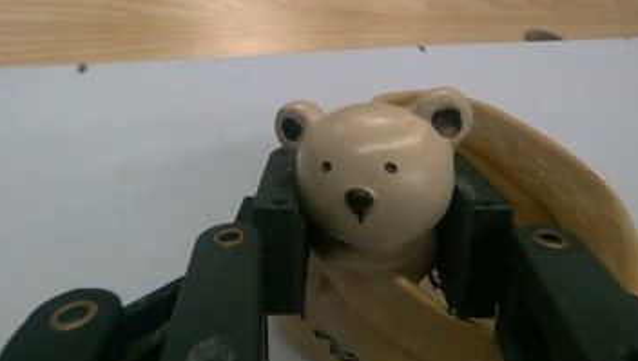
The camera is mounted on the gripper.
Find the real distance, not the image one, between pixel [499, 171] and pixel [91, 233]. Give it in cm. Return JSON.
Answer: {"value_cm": 14.5}
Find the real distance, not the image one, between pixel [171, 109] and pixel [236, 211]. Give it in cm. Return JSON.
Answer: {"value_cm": 6.6}
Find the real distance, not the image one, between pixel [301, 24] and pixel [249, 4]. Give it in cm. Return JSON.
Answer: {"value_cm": 4.3}
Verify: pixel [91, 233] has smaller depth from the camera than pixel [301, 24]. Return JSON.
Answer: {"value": true}
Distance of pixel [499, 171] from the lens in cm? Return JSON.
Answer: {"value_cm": 10.9}
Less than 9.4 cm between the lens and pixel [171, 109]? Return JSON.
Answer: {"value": false}
